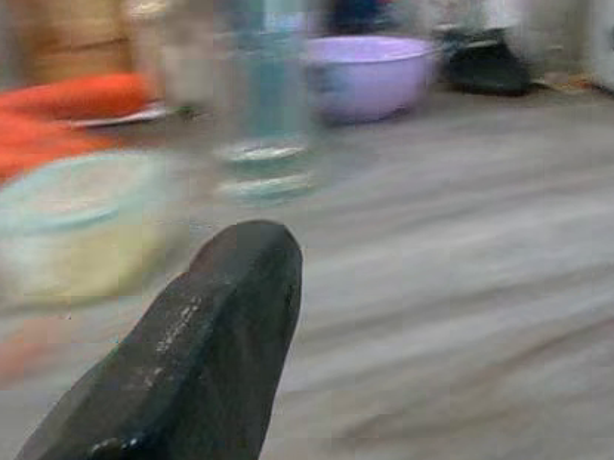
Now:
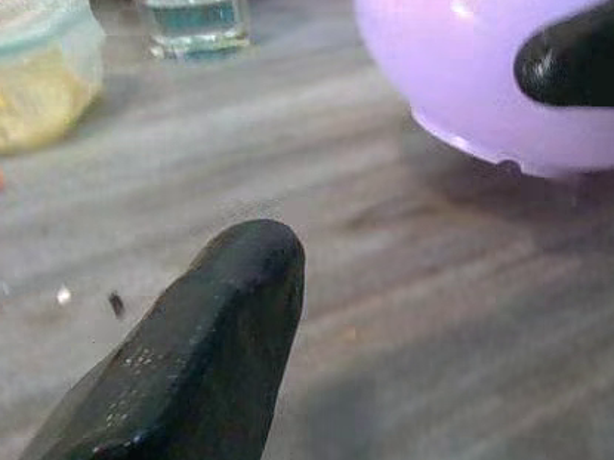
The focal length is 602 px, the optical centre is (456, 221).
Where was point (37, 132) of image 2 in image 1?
[101, 289]
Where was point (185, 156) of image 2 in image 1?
hidden
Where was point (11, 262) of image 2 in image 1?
hidden
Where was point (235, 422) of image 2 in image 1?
on the gripper
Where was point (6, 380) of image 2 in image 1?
out of view
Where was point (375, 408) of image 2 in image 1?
out of view
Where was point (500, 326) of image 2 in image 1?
out of view
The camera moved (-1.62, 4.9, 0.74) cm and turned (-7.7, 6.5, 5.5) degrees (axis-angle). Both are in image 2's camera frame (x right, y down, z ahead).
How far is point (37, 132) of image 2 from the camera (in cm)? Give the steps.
In image 1: (101, 289)
Lens distortion: small
With the camera's turn undone = (101, 289) rotated by (7.7, -6.5, -5.5) degrees = (11, 249)
Disparity in y = 249 - 132 = 117 px
Pixels from centre = 249 - 221 = 28 px
Depth = (focal length * move down - pixels from centre * move ahead) / disparity = (602 * 4.9 - 28 * 0.74) / 117 = (2949.8 - 20.72) / 117 = 2929.08 / 117 = 25.0 cm
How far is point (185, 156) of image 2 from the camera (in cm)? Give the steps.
In image 1: hidden, so can't triangulate
Depth by eye ~ 23.8 cm
